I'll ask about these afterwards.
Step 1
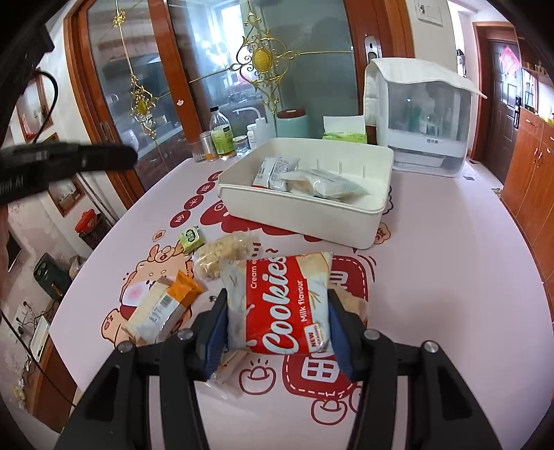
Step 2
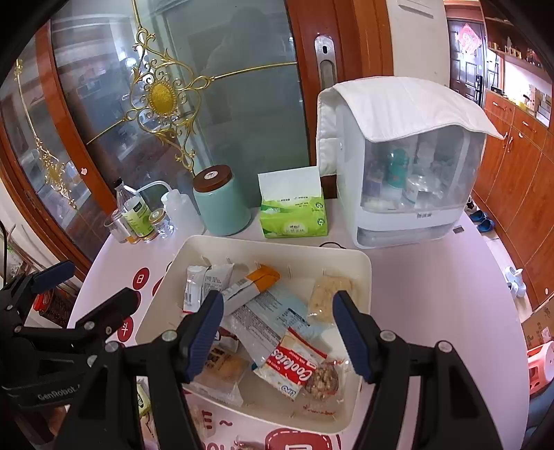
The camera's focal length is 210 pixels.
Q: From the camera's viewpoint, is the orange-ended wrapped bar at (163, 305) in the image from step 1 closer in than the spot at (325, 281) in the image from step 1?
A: no
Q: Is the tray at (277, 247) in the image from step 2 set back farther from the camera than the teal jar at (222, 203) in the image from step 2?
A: no
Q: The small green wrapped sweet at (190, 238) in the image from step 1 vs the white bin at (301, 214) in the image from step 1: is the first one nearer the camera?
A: no
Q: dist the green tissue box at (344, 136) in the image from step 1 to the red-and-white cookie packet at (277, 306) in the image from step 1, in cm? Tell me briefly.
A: 55.3 cm
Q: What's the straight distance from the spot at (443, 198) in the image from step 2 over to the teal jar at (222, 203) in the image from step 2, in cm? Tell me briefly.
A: Around 41.5 cm.
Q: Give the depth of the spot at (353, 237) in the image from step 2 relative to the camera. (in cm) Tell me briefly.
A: Its depth is about 36.7 cm.
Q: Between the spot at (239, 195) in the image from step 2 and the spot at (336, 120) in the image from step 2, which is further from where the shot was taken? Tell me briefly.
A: That's the spot at (239, 195) in the image from step 2.
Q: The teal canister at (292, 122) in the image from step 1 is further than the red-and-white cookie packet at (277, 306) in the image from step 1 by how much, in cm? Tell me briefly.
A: The gap is 43.6 cm.
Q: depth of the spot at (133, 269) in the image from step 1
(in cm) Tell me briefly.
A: Somewhere near 37.7 cm.
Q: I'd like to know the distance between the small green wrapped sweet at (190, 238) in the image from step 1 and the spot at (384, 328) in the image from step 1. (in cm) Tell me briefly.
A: approx 36.0 cm
